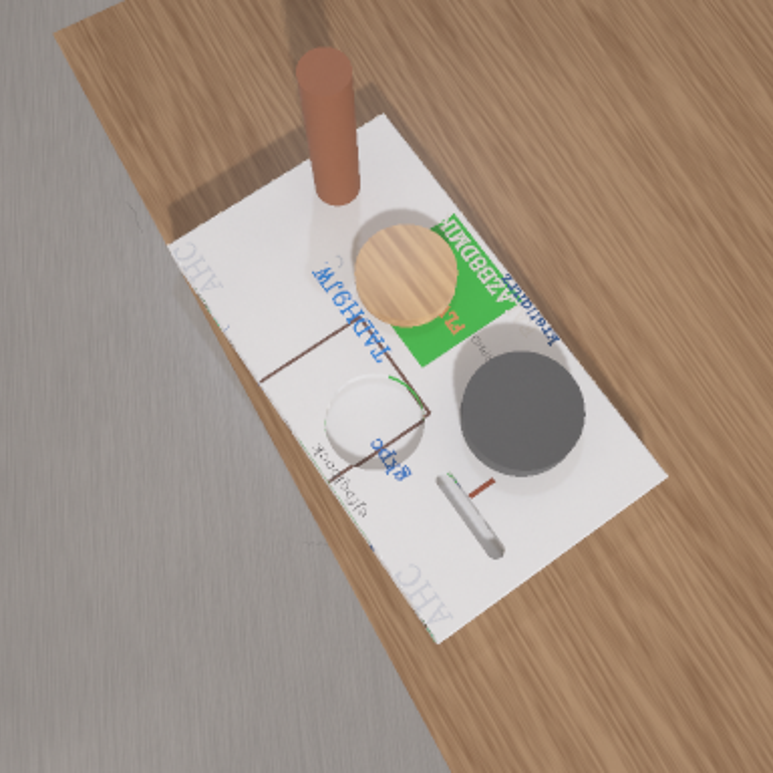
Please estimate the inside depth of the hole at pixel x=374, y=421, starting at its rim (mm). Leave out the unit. 4
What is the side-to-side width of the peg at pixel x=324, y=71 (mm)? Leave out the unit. 14
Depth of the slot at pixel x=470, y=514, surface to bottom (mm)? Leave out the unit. 5
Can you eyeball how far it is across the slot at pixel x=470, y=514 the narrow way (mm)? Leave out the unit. 5
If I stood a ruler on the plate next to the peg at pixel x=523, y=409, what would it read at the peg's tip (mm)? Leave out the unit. 9
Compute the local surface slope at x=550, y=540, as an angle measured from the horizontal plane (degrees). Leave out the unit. 0
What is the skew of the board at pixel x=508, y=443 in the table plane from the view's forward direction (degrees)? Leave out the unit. 33
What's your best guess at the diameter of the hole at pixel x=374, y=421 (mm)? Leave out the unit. 29
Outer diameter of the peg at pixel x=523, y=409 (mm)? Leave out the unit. 35
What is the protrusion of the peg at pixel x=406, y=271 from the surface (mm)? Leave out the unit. 6
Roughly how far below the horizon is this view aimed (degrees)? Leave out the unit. 74
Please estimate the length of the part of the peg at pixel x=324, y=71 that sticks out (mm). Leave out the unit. 61
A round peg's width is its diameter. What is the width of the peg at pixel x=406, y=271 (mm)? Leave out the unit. 31
